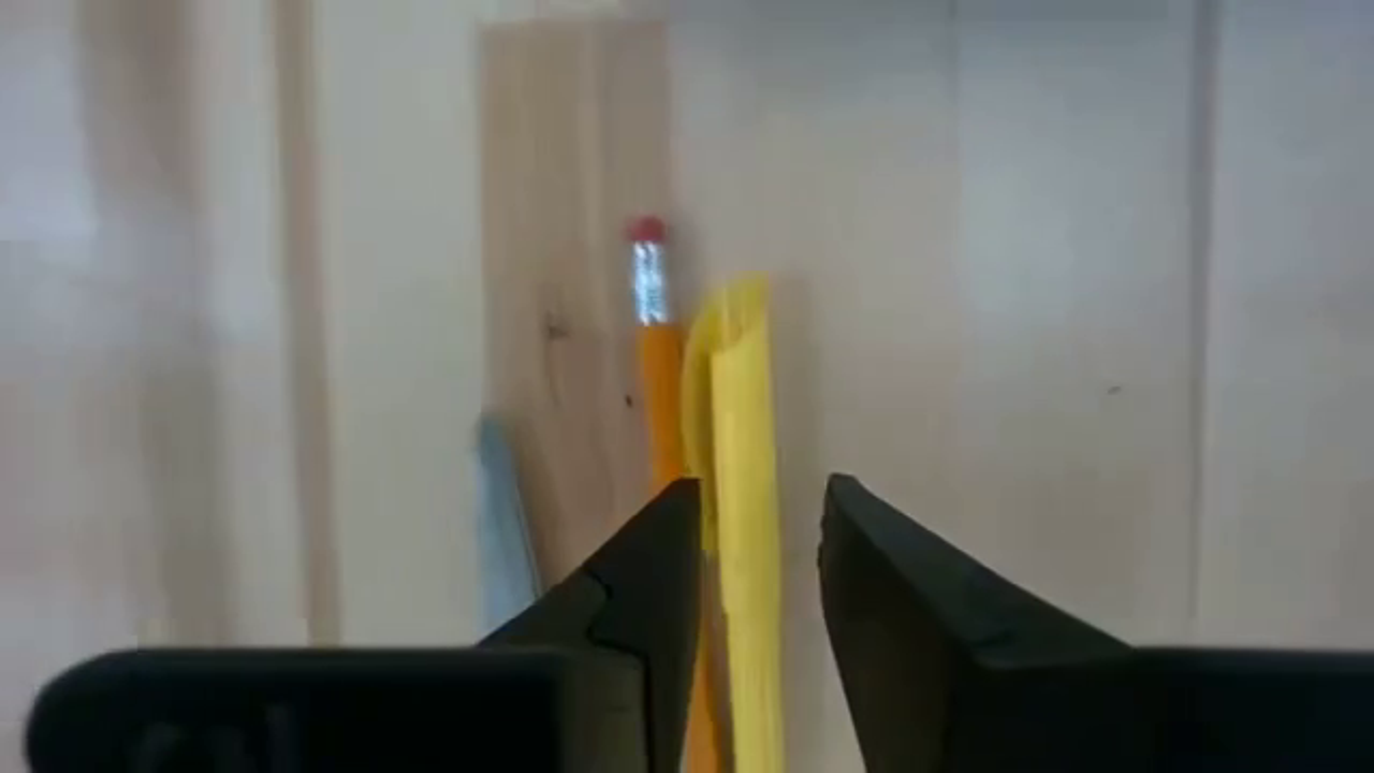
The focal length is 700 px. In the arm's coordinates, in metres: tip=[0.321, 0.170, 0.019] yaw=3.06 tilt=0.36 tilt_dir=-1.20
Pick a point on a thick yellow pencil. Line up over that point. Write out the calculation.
Thick yellow pencil: at (741, 494)
Going straight down, the gripper lands at: (762, 491)
Offset right in the image ≈ -0.004 m
Offset up in the image ≈ 0.000 m
Image right, in the arm's axes = (cos(yaw), sin(yaw)) = (cos(3.06), sin(3.06)) = (-0.997, 0.082)
Image up, in the arm's axes = (-sin(yaw), cos(yaw)) = (-0.082, -0.997)
Move = offset right × image right + offset up × image up = -0.004 × (-0.997, 0.082) + 0.000 × (-0.082, -0.997) = (0.004, 0.000) m
Goal = tip + move = (0.321, 0.170) + (0.004, 0.000) = (0.325, 0.170) m
Length of the move = √(0.004² + 0.000²) = 0.004 m
Lined up to begin with (within 0.02 m)? 0.004 < 0.02, so yes
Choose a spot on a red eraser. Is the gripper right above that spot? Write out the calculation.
Red eraser: at (647, 230)
Going straight down, the gripper lands at: (762, 491)
Offset right in the image ≈ -0.023 m
Offset up in the image ≈ 0.047 m
Image right, in the arm's axes = (cos(yaw), sin(yaw)) = (cos(3.06), sin(3.06)) = (-0.997, 0.082)
Image up, in the arm's axes = (-sin(yaw), cos(yaw)) = (-0.082, -0.997)
Move = offset right × image right + offset up × image up = -0.023 × (-0.997, 0.082) + 0.047 × (-0.082, -0.997) = (0.019, -0.049) m
Goal = tip + move = (0.321, 0.170) + (0.019, -0.049) = (0.340, 0.121) m
Length of the move = √(0.019² + (-0.049)²) = 0.053 m
Lined up (within 0.02 m)? 0.053 ≥ 0.02, so no
